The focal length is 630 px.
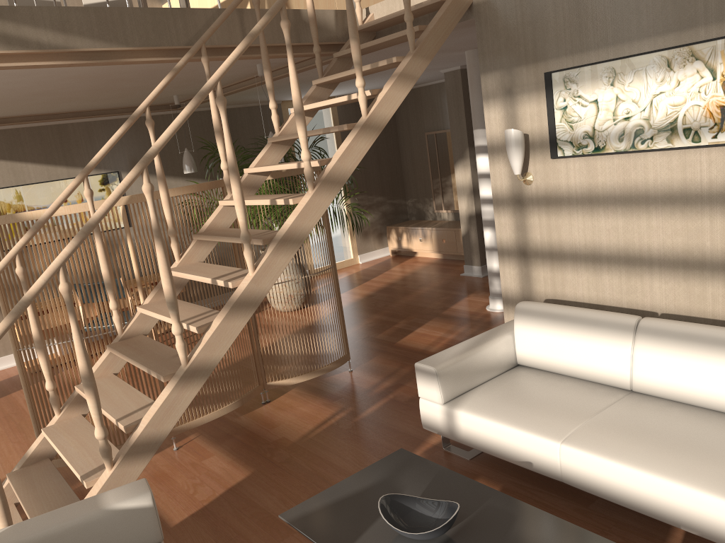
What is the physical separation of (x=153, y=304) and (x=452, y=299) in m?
3.68

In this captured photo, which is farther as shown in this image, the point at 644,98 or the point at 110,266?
the point at 110,266

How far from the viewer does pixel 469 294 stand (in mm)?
6712

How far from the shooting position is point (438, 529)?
7.32 ft

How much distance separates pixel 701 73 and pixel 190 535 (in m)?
3.30

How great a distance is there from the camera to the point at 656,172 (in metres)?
3.22

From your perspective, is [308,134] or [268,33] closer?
[308,134]

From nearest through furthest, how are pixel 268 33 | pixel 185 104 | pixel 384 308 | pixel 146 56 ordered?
pixel 146 56 < pixel 268 33 < pixel 384 308 < pixel 185 104

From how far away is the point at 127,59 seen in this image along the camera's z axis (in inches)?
143

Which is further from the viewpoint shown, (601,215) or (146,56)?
(146,56)

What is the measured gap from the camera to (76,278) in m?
3.65

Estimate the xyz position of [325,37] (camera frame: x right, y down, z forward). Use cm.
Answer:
(-26, -167, 447)

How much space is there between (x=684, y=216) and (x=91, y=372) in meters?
2.89

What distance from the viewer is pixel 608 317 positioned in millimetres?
3166

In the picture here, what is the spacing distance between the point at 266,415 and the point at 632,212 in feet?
8.82

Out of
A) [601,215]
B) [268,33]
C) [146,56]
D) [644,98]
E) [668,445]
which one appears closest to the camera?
[668,445]

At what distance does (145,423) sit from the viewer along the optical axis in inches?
110

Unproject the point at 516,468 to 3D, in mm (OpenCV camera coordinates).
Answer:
(801, 1025, 3264)

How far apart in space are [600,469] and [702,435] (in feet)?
1.45

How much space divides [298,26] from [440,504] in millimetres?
3303

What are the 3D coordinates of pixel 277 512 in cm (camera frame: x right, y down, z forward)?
(-43, 122, 318)

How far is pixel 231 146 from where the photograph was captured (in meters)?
2.94

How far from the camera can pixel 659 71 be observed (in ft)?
10.1
